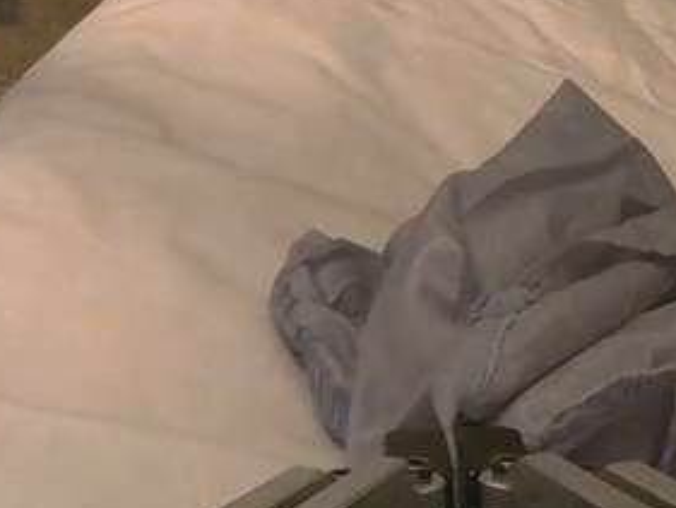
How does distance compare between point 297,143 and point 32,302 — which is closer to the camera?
point 32,302

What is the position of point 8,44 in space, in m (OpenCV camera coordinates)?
(-0.698, -0.446, 2.038)

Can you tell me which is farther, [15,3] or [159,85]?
[15,3]

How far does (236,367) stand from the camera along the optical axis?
0.359 metres

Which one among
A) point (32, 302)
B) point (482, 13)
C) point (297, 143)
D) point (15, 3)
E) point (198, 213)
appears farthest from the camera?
point (15, 3)

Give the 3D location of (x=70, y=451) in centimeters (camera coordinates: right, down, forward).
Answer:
(-8.3, 6.1, 30.1)

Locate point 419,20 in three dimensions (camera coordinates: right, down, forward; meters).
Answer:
(0.067, -0.192, 0.770)

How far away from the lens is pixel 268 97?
0.565 m

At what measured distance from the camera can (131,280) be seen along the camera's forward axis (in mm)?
383

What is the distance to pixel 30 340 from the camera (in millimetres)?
340

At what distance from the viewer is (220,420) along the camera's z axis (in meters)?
0.333

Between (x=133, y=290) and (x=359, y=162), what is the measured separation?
0.194m

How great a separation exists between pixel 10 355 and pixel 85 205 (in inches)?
4.14

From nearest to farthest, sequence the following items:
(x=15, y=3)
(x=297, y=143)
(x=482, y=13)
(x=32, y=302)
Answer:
(x=32, y=302)
(x=297, y=143)
(x=482, y=13)
(x=15, y=3)

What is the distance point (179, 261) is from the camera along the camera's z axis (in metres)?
0.403

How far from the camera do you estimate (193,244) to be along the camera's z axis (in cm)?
41.8

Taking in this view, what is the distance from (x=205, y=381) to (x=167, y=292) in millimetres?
52

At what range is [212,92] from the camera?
556 millimetres

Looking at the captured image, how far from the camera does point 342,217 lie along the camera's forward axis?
0.479 meters

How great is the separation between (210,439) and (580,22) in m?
0.714

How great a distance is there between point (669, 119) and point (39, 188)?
50.1 centimetres

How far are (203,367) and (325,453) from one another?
56mm

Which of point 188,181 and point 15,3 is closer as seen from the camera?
point 188,181
